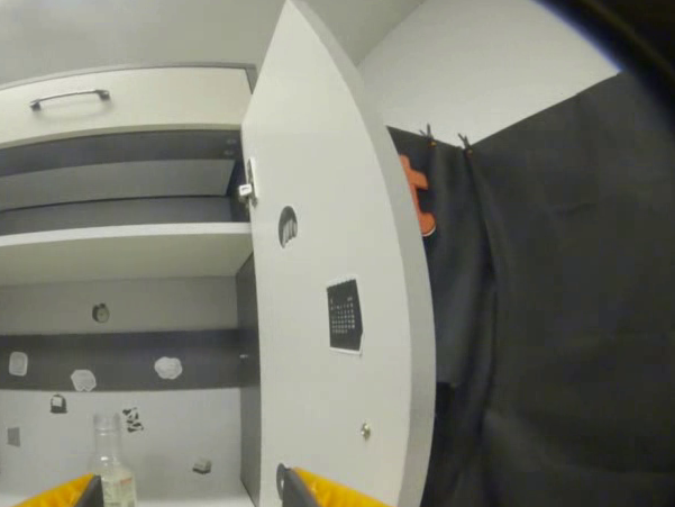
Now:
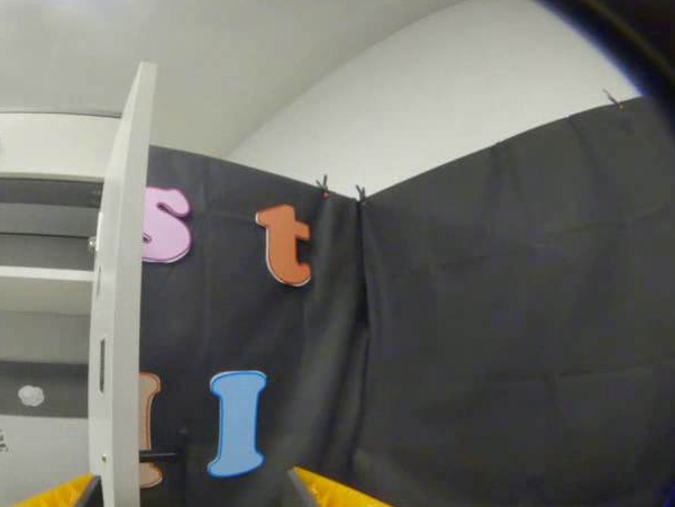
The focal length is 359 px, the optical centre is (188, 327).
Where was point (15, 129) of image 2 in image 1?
[126, 85]
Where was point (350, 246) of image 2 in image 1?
[467, 196]
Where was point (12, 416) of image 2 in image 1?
[149, 392]
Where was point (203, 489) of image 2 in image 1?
hidden
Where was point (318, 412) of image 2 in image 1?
[453, 371]
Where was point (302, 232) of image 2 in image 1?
[420, 181]
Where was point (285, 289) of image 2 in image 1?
hidden
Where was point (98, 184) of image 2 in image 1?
[233, 132]
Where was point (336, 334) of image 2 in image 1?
[466, 288]
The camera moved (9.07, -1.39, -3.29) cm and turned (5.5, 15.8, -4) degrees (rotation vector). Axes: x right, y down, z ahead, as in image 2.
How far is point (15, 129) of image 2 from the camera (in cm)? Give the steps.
Same point in image 1: (126, 85)
Lens distortion: too large to triangulate
Depth by eye ≈ 42.9 cm
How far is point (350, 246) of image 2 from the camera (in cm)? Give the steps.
Same point in image 1: (467, 196)
Lens distortion: too large to triangulate
Depth by eye ≈ 103.7 cm
